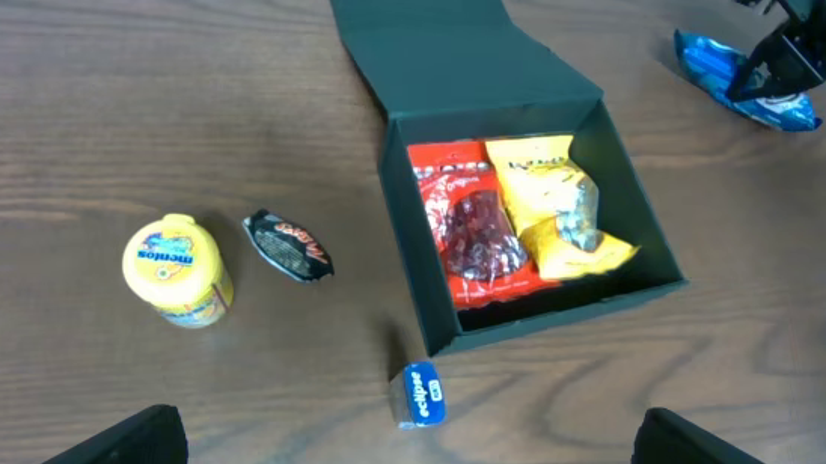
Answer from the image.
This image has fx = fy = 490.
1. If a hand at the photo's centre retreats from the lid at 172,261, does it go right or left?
Right.
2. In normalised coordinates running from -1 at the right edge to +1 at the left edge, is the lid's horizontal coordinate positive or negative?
Positive.
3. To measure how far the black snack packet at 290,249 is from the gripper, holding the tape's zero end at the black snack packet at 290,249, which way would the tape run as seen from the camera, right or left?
Right.
